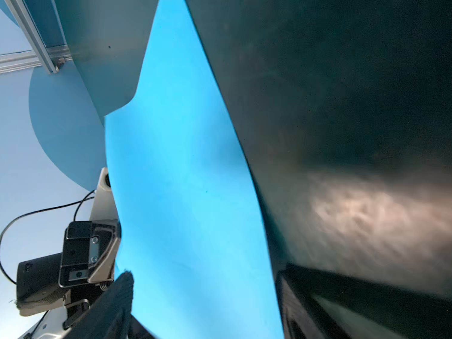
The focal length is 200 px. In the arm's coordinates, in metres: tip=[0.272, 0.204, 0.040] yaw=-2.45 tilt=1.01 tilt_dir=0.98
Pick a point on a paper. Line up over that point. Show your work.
Paper: at (186, 187)
Going straight down, the gripper lands at: (243, 252)
Gap right in the image ~ -0.052 m
Gap up in the image ~ 0.002 m
Image right, in the arm's axes = (cos(yaw), sin(yaw)) = (cos(-2.45), sin(-2.45)) = (-0.770, -0.638)
Image up, in the arm's axes = (-sin(yaw), cos(yaw)) = (0.638, -0.770)
Move = gap right * image right + gap up * image up = -0.052 * (-0.770, -0.638) + 0.002 * (0.638, -0.770) = (0.041, 0.032) m
Target = tip + move = (0.272, 0.204) + (0.041, 0.032) = (0.313, 0.236) m
Length of the move = sqrt(0.041**2 + 0.032**2) = 0.052 m
Lined up before the move (within 0.02 m)? 0.052 >= 0.02, so no
